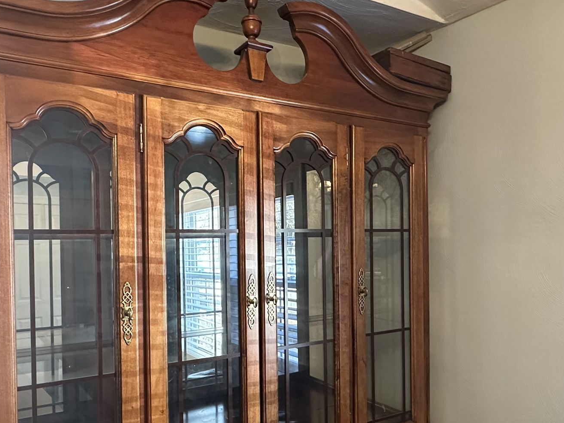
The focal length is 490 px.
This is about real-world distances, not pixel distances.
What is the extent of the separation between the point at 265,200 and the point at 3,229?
68 cm

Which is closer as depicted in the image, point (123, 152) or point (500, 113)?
point (123, 152)

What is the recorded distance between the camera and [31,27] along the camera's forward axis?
3.69 feet

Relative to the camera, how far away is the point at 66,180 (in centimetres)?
117

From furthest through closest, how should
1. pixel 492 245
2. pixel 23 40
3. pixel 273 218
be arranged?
pixel 492 245 → pixel 273 218 → pixel 23 40

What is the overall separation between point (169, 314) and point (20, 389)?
381 millimetres

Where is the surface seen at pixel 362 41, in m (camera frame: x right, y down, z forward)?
(0.33, -0.71, 2.10)

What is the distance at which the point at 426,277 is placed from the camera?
5.98ft

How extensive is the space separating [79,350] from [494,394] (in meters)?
1.38

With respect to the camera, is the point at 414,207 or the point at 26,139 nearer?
the point at 26,139

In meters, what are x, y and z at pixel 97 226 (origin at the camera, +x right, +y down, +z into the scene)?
(-0.45, 0.04, 1.20)

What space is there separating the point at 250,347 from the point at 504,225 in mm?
963

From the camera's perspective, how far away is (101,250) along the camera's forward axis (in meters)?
1.20

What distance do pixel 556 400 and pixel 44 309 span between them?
152 cm

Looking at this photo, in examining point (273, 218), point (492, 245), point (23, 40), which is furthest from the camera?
point (492, 245)

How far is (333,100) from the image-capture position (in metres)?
1.59

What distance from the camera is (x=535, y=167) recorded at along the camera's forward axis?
1.60 meters

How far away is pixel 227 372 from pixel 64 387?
1.42 feet

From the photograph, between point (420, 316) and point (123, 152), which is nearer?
point (123, 152)

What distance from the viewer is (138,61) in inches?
49.5

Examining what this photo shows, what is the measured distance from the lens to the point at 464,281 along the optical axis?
1808mm

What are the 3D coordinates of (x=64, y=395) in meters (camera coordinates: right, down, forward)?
(-0.52, 0.44, 1.13)

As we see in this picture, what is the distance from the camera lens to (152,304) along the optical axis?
1.23 meters
